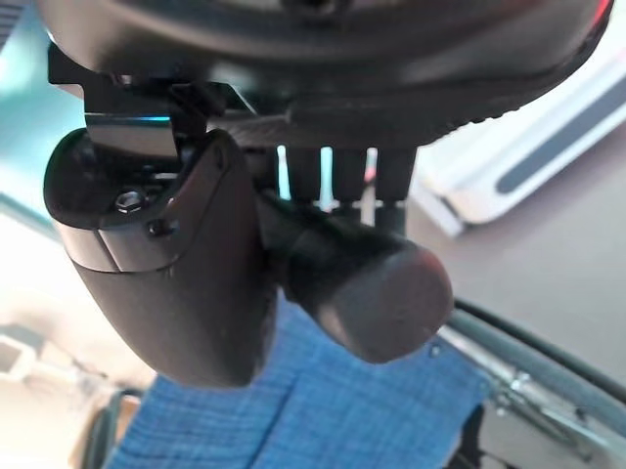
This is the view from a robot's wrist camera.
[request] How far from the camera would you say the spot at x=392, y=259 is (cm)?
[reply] Close to 6.7 centimetres.
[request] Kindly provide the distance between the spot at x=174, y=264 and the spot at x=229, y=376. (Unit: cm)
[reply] I get 3.7 centimetres.
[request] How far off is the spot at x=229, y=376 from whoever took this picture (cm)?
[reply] Its depth is about 7.5 centimetres.
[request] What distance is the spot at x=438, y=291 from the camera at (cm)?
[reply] The spot at x=438, y=291 sits about 7.4 centimetres away.
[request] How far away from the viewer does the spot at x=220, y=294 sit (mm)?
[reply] It's about 66 millimetres away.
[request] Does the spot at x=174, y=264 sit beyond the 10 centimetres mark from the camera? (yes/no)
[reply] No.
